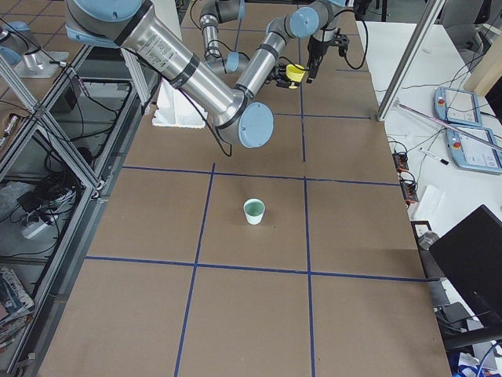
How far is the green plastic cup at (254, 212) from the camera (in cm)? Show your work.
Endpoints: (254, 198), (254, 225)
Real size ≈ 10.2 cm
Size in pixels = 225 - 198 = 27 px
Focal length ≈ 290 px
Depth = focal length × real size / size in pixels = 290 × 10.2 / 27 = 109.6 cm
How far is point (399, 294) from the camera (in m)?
0.965
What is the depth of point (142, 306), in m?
0.941
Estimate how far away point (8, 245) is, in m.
1.831
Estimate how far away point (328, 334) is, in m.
0.897
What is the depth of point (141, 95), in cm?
140.5
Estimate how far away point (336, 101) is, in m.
1.522
